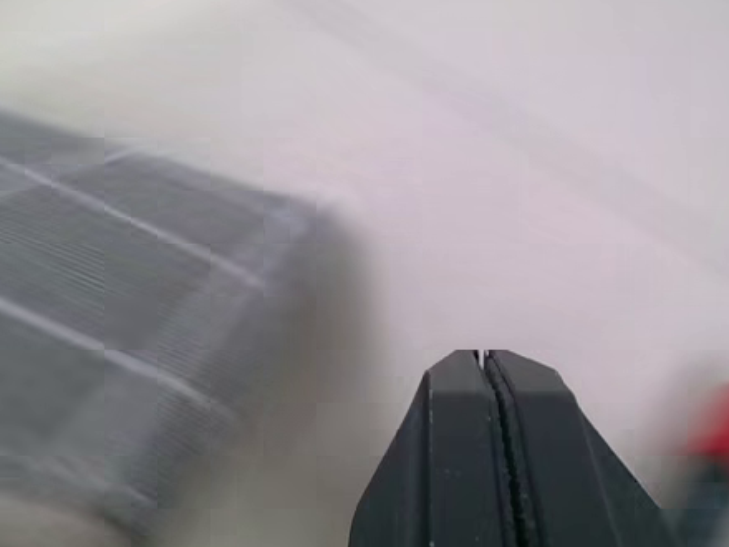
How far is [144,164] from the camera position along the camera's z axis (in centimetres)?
17.7

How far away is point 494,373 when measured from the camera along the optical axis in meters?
0.08

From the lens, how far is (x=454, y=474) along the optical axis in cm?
6.2

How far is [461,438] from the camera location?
0.07 metres

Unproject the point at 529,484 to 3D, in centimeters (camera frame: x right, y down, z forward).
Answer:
(1.6, 2.1, 6.2)

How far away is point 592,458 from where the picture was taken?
6.5 centimetres

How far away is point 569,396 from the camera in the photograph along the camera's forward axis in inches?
2.89

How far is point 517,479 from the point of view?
0.06 metres

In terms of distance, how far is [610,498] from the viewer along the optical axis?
6.1 centimetres

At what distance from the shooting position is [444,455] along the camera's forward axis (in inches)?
2.54
